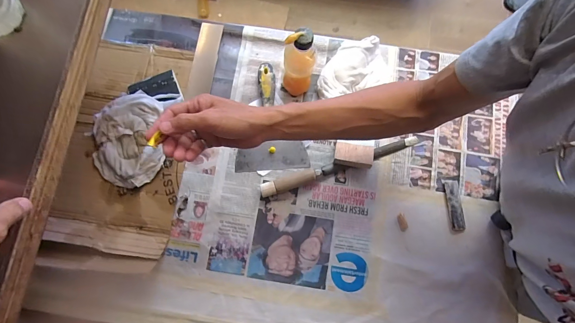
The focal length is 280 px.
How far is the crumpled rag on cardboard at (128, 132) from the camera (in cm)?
53.4
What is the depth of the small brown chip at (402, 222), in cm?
52.9
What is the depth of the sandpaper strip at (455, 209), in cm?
53.3
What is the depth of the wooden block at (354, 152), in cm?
53.7
